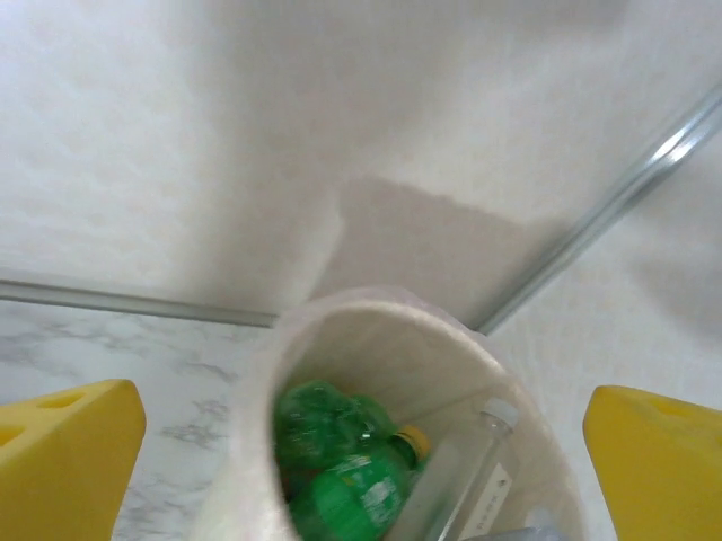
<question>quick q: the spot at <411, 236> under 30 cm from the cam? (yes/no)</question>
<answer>No</answer>
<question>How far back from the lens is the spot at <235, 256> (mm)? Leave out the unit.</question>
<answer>615</answer>
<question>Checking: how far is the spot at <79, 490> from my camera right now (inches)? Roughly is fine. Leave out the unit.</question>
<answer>3</answer>
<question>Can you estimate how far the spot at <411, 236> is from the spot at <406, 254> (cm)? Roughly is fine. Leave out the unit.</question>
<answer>4</answer>
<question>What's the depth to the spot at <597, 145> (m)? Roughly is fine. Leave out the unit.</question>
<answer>0.62</answer>
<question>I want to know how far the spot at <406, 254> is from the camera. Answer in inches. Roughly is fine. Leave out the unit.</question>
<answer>28</answer>
